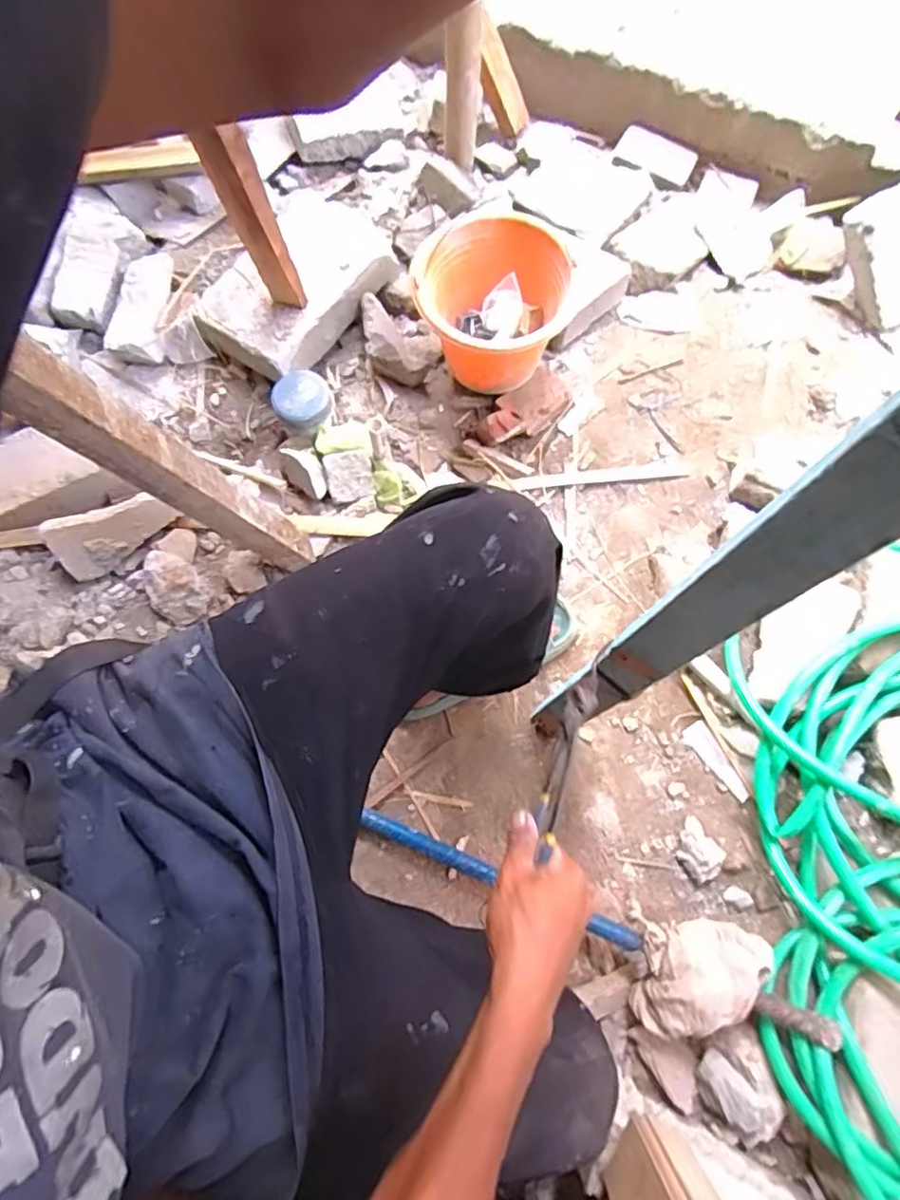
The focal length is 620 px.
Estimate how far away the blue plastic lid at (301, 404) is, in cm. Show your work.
Edges: (270, 400), (332, 400)
Actual size ≈ 10.0 cm
Apparent size = 332 - 270 = 62 px
Depth = focal length × actual size / apparent size = 620 × 10.0 / 62 = 100.0 cm
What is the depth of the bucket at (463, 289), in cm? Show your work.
Edges: (490, 210), (490, 395)
Actual size ≈ 29.8 cm
Apparent size = 395 - 210 = 185 px
Depth = focal length × actual size / apparent size = 620 × 29.8 / 185 = 99.9 cm
